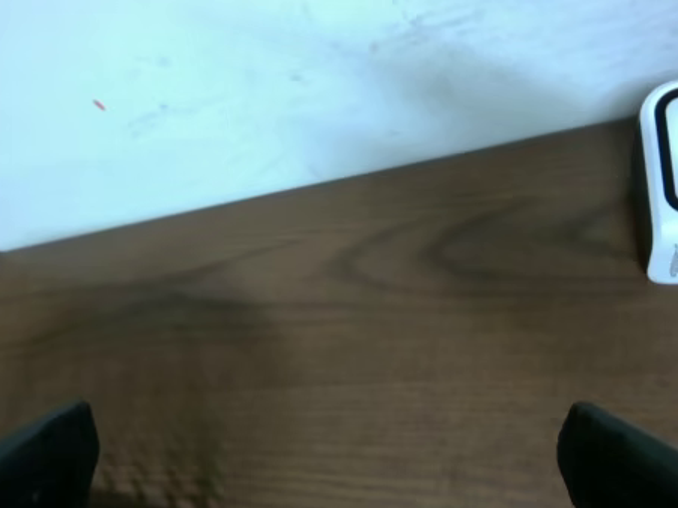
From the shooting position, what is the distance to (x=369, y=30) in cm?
35.6

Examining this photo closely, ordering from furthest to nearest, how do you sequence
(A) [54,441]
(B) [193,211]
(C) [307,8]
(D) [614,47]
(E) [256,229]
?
1. (B) [193,211]
2. (E) [256,229]
3. (D) [614,47]
4. (C) [307,8]
5. (A) [54,441]

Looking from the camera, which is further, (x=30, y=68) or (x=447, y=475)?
(x=30, y=68)

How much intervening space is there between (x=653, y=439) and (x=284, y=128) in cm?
41.0

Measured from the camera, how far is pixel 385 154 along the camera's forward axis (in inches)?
18.87

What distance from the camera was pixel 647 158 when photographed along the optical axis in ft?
1.080

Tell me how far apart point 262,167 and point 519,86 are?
0.820 ft

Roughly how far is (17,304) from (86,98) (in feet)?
1.094

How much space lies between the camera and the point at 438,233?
0.442m

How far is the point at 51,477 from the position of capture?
8.2 centimetres

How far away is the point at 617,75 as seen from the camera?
392 mm

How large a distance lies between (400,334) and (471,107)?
20.4 cm

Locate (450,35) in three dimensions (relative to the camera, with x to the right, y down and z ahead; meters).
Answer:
(0.081, -0.160, 0.360)

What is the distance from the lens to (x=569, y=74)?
39.1 centimetres

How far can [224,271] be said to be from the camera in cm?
50.8

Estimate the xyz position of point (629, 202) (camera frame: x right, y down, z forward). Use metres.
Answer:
(0.231, -0.041, 0.395)

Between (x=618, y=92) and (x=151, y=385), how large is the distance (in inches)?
19.59

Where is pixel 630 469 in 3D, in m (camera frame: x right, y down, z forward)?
(0.044, 0.033, 0.075)

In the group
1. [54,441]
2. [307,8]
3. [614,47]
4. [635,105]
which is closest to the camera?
[54,441]

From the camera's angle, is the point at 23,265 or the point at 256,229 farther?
the point at 23,265

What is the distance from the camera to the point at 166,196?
54.6cm

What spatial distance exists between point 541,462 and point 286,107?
340 mm

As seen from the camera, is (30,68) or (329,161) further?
(329,161)
